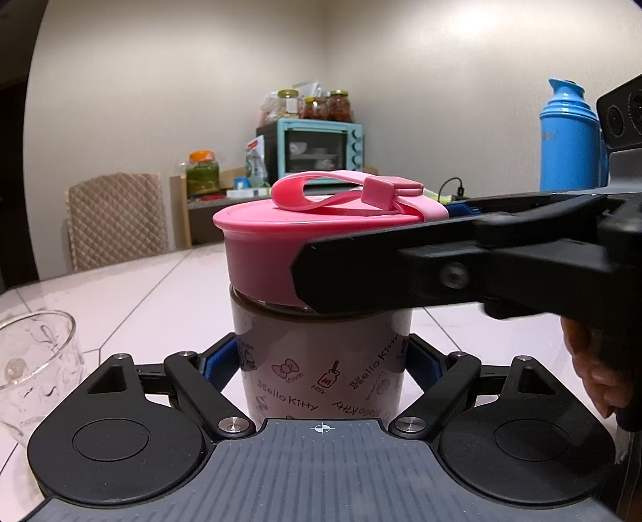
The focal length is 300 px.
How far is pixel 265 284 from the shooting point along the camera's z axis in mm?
90

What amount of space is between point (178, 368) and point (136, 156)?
1.306 m

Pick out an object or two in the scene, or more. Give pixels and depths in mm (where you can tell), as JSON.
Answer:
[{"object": "quilted chair", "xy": [116, 217], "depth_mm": 947}, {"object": "teal toaster oven", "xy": [321, 151], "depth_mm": 1272}, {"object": "clear glass", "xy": [32, 370]}, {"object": "pink screw cap", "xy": [261, 257], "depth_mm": 88}, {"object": "blue thermos", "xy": [570, 137]}, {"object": "white table", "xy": [141, 297], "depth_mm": 353}]

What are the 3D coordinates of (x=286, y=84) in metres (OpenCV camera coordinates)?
(-0.178, -0.922, 1.332)

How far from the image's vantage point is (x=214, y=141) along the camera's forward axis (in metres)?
1.220

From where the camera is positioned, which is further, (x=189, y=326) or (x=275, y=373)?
(x=189, y=326)

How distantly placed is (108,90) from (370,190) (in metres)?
1.401

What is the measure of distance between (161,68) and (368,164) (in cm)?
107.8

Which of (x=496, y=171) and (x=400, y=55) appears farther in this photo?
(x=400, y=55)

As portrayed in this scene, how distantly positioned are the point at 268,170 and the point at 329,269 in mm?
1237

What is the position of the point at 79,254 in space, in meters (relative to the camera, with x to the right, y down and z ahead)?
(-0.913, -0.039, 0.865)

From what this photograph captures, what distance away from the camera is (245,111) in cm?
126.3

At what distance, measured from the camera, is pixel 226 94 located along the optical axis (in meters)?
1.187

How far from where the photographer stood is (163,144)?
109.7cm

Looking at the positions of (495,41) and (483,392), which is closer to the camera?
(483,392)

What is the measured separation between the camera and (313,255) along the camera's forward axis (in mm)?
73

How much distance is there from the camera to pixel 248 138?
1.307m

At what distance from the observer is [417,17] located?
909 millimetres
